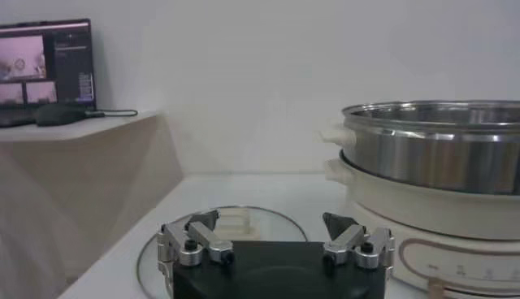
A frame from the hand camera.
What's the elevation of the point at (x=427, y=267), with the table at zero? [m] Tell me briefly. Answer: It's 0.051m up.
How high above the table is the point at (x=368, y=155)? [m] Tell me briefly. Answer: It's 0.178m up.
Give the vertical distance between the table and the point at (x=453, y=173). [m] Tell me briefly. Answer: It's 0.176m up.
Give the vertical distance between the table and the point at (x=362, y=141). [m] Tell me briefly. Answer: It's 0.194m up.
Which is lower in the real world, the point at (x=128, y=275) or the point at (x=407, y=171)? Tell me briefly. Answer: The point at (x=128, y=275) is lower.
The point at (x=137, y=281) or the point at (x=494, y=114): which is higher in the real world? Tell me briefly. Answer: The point at (x=494, y=114) is higher.
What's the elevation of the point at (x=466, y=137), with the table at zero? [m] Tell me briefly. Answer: Its height is 0.215m.
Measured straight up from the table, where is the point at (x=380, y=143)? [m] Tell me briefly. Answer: Its height is 0.198m.
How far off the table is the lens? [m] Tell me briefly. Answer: It's 0.289m up.
